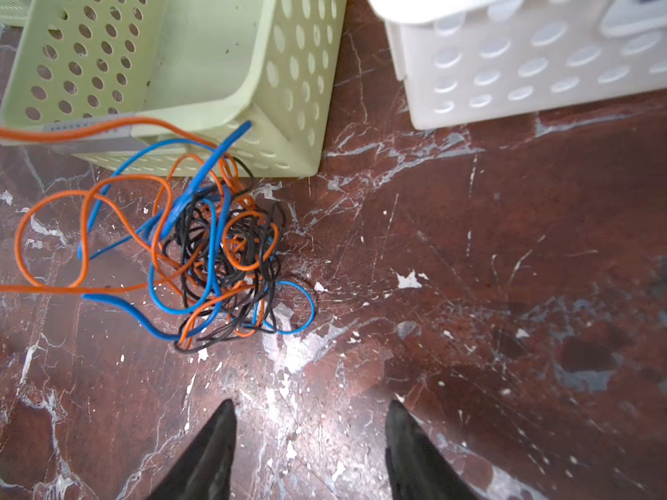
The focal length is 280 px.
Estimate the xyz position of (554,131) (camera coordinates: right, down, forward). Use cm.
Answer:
(10.3, -5.2, 14.3)

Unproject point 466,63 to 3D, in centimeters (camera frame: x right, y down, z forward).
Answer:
(4.9, -6.6, 11.2)

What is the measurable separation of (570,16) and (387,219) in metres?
0.10

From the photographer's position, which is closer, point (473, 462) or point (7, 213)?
point (473, 462)

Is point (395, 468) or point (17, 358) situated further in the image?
point (17, 358)

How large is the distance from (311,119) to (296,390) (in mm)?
143

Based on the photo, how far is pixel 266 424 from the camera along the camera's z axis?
0.16 metres

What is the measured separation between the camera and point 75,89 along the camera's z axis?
202mm

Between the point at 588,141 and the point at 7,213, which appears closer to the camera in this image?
the point at 588,141

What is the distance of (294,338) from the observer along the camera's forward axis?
0.548 feet

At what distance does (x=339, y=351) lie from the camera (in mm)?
157

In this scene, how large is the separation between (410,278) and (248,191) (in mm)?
118

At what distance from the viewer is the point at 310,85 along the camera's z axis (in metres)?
0.15

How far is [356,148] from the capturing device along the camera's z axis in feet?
0.57

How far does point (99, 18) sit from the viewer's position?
0.21 meters

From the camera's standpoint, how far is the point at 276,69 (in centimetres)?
11.1

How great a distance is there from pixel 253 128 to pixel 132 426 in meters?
0.22
